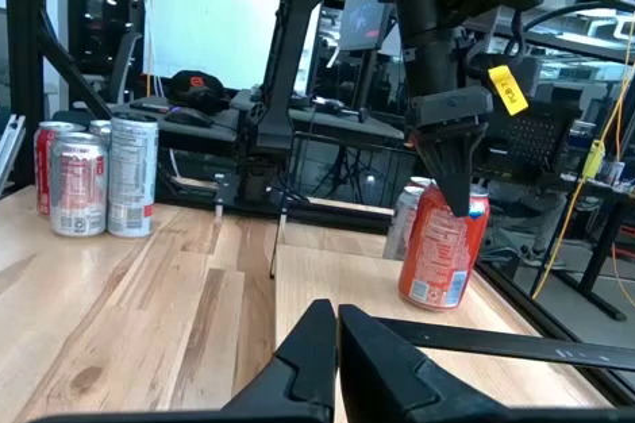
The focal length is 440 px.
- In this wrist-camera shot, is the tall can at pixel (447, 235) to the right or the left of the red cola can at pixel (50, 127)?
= right
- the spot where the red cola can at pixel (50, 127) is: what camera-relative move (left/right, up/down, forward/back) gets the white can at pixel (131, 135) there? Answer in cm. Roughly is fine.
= 11 to the left, 2 up and 2 forward
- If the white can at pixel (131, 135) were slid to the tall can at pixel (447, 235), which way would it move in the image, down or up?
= down
